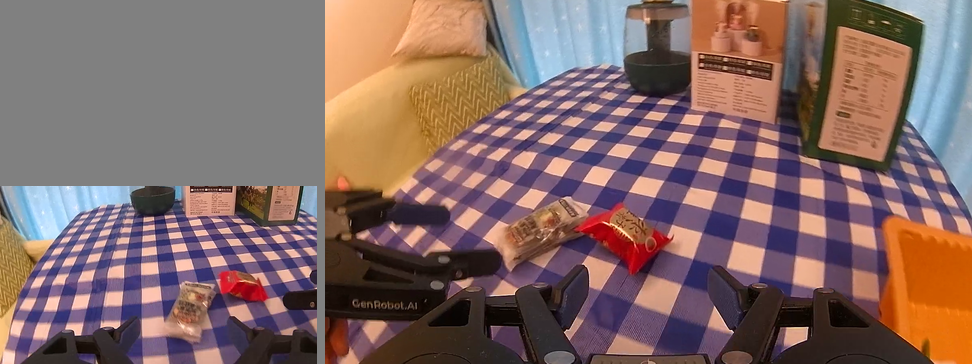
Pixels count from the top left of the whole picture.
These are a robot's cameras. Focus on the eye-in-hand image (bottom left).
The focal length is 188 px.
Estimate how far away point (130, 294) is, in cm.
26.0
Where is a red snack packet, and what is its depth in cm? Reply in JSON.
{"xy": [242, 285], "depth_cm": 23.4}
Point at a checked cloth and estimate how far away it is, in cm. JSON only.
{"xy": [139, 255], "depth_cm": 33.1}
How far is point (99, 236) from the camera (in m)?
0.400
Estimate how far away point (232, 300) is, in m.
0.250
